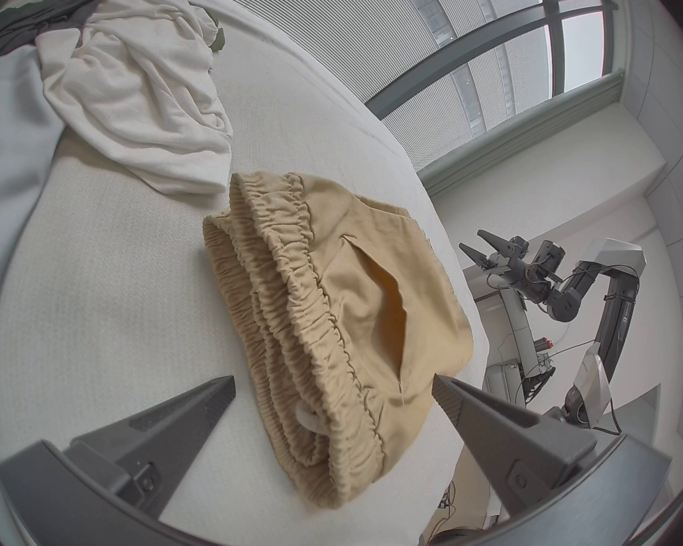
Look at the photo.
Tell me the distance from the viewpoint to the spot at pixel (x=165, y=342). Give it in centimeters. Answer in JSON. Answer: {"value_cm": 6.7}
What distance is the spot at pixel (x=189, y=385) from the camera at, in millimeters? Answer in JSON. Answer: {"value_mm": 67}
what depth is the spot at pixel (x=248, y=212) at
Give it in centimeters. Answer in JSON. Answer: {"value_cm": 7.8}
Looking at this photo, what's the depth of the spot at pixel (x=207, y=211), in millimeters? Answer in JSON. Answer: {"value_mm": 106}
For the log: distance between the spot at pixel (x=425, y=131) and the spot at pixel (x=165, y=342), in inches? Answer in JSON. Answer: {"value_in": 68.8}
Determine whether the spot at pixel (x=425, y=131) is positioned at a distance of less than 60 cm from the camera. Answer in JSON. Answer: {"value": false}
